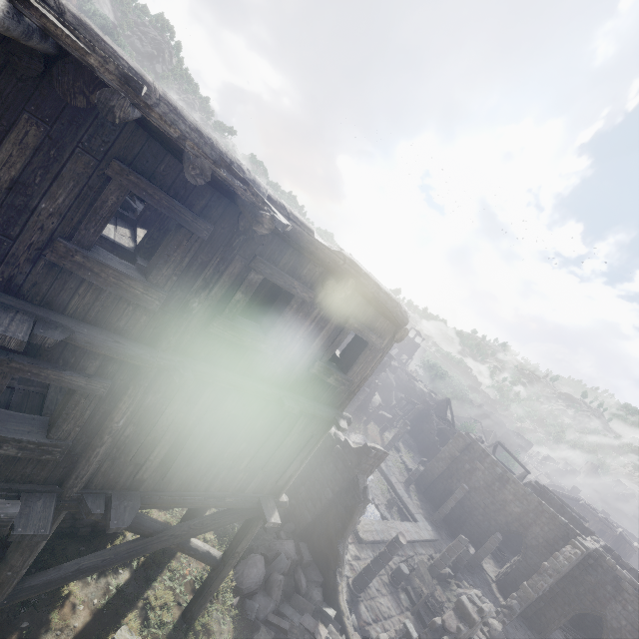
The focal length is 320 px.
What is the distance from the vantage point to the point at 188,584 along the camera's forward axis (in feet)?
30.5

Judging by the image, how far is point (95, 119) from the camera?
11.3 feet

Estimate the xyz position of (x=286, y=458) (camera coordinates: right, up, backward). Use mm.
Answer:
(-802, -3341, -7664)

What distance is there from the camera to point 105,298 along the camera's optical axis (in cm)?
425

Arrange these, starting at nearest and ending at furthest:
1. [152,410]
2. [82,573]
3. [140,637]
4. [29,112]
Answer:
[29,112], [152,410], [82,573], [140,637]

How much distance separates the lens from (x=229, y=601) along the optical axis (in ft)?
31.9

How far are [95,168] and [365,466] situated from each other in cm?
1306

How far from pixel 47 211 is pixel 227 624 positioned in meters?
11.5

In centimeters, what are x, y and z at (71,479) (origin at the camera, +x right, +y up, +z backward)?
(-393, -254, -505)

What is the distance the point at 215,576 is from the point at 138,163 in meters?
9.73

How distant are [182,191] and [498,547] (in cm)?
3663

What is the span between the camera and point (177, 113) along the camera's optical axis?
3.75m

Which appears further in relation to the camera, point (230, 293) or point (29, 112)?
point (230, 293)

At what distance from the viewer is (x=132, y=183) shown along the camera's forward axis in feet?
12.3

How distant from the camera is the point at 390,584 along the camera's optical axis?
52.6ft

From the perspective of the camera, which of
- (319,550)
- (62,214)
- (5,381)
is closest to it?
(62,214)

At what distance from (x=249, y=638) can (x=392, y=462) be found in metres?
23.3

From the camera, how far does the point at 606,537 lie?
43.2 meters

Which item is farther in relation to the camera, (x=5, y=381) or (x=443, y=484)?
(x=443, y=484)

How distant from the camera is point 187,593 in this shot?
9.05m

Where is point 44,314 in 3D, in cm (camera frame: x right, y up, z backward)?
(-335, 7, -389)

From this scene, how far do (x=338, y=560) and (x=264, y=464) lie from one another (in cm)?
770

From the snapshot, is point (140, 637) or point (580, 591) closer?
point (140, 637)
